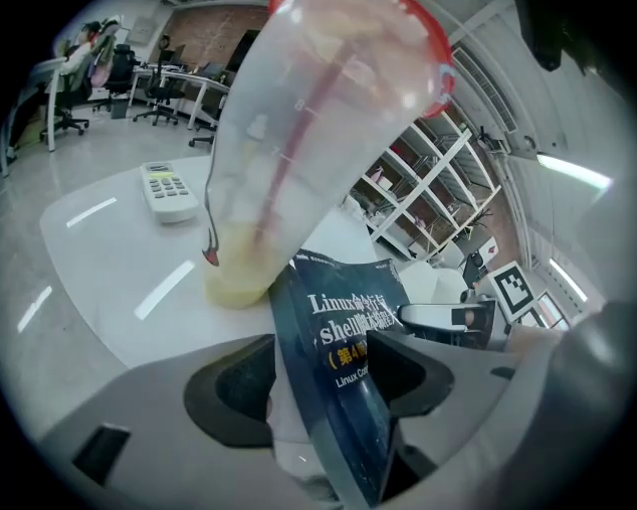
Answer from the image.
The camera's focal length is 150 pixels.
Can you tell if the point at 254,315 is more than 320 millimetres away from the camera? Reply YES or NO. NO
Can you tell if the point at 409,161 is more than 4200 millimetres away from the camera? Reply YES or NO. NO
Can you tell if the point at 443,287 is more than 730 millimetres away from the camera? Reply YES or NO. NO
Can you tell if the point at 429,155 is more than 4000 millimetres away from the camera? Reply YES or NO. NO
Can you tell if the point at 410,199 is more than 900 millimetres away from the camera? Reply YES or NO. YES
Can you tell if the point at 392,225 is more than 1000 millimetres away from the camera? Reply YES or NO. YES
